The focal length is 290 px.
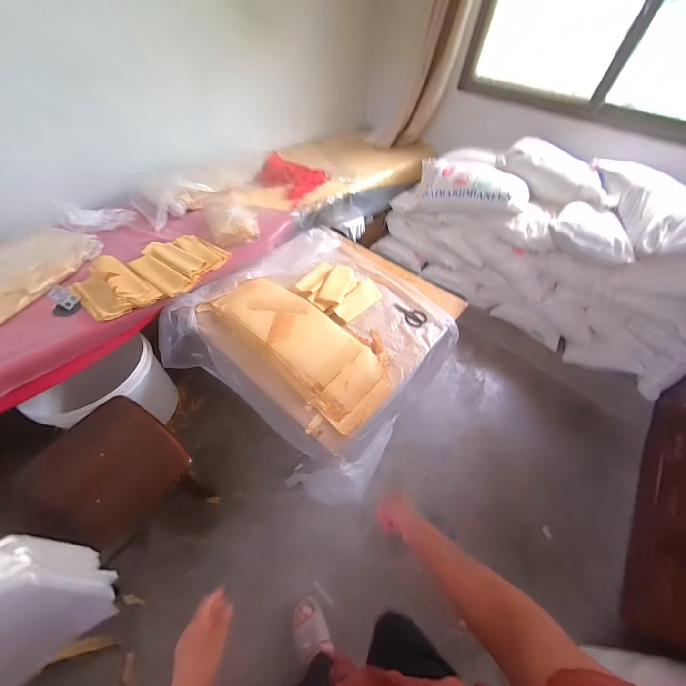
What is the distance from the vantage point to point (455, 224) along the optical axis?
205.3cm

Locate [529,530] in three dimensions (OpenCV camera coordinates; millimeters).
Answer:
(823, 829, 1275)

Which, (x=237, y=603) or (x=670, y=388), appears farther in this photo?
(x=670, y=388)

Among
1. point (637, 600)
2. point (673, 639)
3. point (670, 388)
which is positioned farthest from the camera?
point (670, 388)

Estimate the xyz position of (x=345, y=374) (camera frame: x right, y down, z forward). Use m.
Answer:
(0.010, 0.118, 1.077)

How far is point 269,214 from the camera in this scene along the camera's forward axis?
1564mm

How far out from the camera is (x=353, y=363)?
1116mm

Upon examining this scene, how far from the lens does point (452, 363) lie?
1.837m

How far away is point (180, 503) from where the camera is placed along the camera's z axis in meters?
1.192

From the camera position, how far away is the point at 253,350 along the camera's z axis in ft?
3.698

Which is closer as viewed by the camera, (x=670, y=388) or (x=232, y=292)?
(x=232, y=292)

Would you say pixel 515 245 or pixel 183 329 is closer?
pixel 183 329

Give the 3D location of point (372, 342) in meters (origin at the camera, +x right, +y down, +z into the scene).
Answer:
(0.126, -0.001, 1.224)

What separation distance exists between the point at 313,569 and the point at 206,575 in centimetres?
43.1

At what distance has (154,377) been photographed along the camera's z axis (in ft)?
4.193

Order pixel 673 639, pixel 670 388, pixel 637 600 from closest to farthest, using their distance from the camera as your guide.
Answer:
1. pixel 673 639
2. pixel 637 600
3. pixel 670 388

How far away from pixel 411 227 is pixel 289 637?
2.429 metres

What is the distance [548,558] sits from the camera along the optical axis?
119.5 centimetres

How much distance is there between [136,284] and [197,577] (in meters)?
1.175

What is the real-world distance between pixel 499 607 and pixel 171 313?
53.15 inches

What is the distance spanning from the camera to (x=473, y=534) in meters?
1.307

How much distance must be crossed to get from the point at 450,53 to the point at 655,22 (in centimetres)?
104.0

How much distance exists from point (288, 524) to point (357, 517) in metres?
0.316
